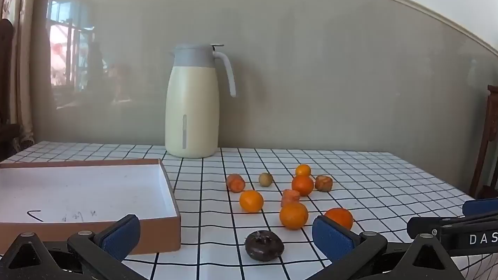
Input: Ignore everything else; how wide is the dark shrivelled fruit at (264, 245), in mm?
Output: 39 mm, roughly.
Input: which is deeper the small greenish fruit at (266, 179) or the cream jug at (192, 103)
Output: The cream jug is the farther one.
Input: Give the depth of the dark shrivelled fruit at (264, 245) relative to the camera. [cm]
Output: Estimated at 27.5 cm.
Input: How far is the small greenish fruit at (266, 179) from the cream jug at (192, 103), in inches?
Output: It's about 9.6 in.
